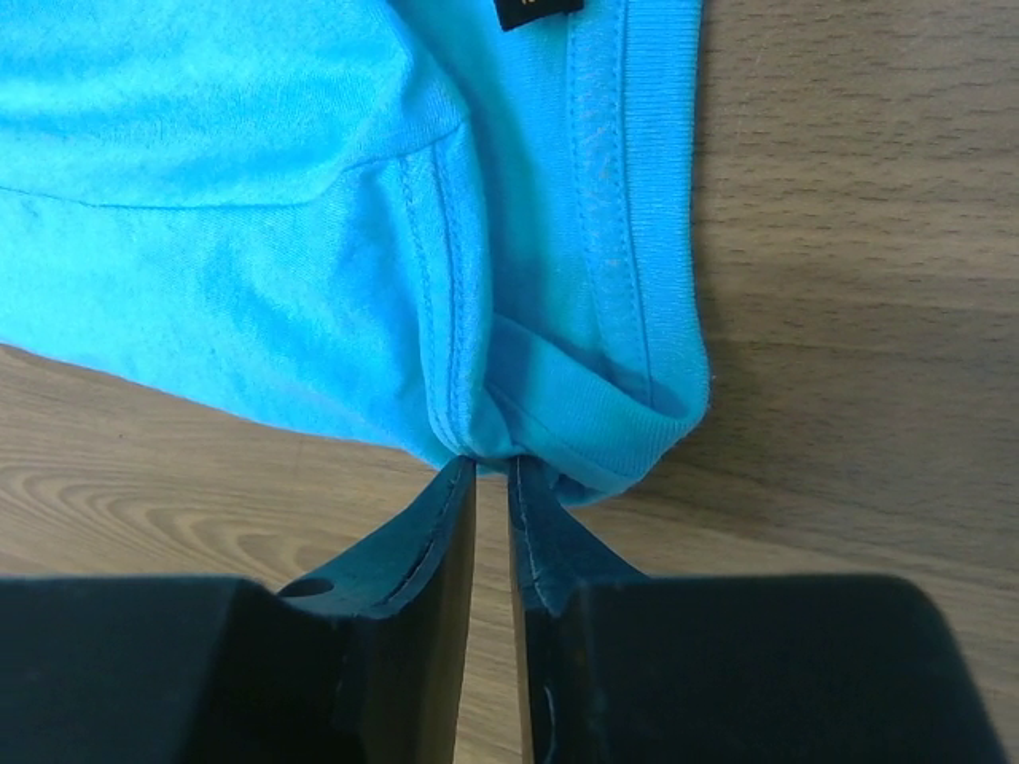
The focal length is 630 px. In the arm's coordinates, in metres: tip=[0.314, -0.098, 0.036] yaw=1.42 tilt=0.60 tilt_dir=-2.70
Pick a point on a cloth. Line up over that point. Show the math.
Cloth: at (376, 222)
Going straight down, the gripper lands at: (493, 464)
Error right in the image ≈ -0.030 m
Error up in the image ≈ 0.055 m
Image right, in the arm's axes = (cos(yaw), sin(yaw)) = (cos(1.42), sin(1.42)) = (0.150, 0.989)
Image up, in the arm's axes = (-sin(yaw), cos(yaw)) = (-0.989, 0.150)
Move = error right * image right + error up * image up = -0.030 * (0.150, 0.989) + 0.055 * (-0.989, 0.150) = (-0.059, -0.021) m
New position = tip + move = (0.314, -0.098) + (-0.059, -0.021) = (0.255, -0.119) m
Distance to move = sqrt((-0.059)^2 + (-0.021)^2) = 0.063 m
Lined up before the move (within 0.02 m)? 0.063 >= 0.02, so no
